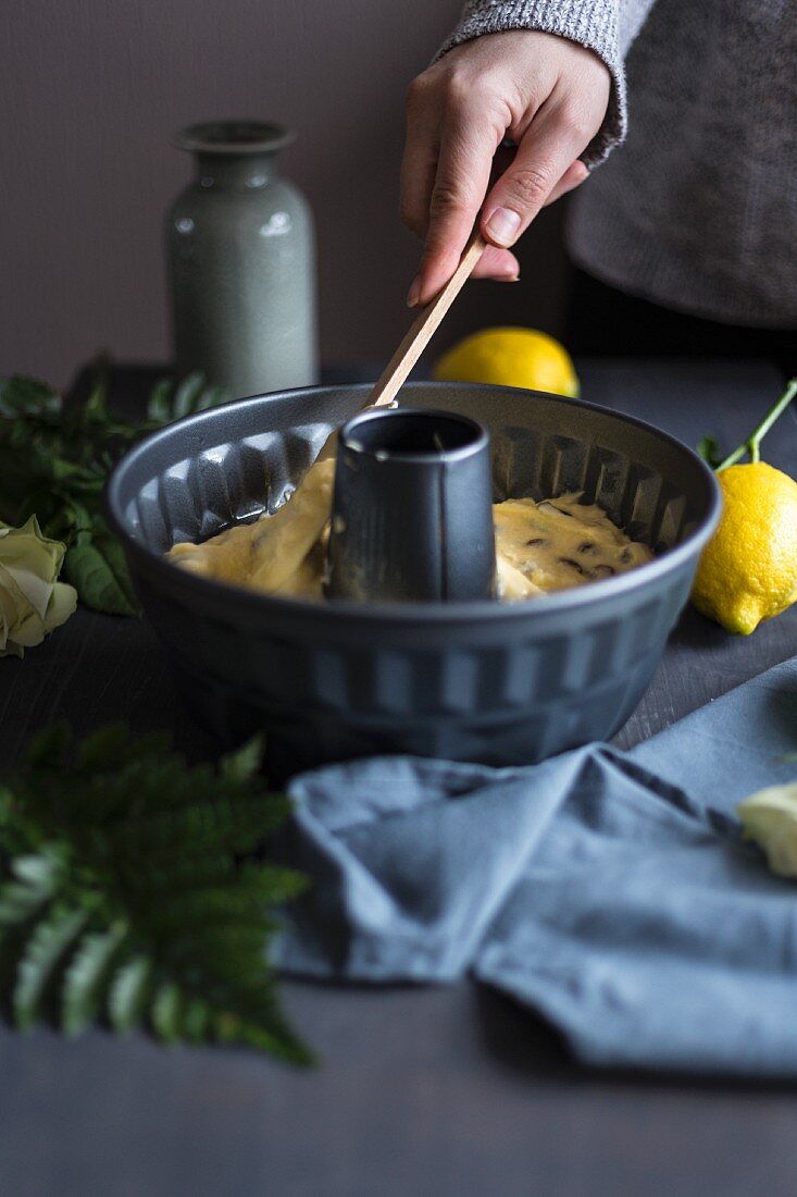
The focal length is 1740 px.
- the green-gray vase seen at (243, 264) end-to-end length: 16.0 cm
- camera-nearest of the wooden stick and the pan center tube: the pan center tube
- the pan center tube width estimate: 6.1 cm
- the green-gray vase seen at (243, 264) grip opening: 8.4 cm
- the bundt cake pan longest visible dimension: 20.7 cm
